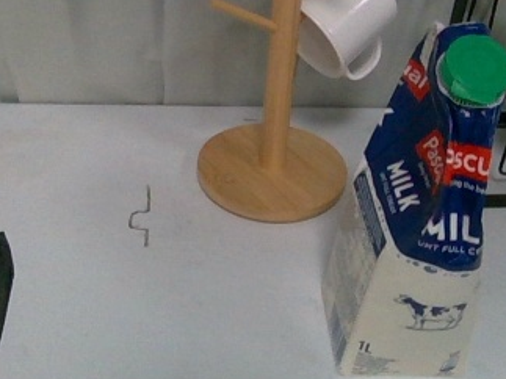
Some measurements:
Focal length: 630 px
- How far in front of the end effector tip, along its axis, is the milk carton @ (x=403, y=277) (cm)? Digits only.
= 14.8
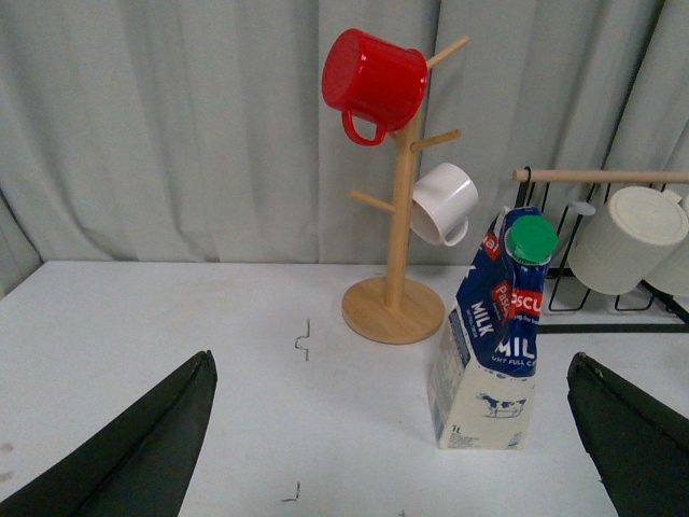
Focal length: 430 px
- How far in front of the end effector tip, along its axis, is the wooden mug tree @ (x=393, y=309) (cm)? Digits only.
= 34.4
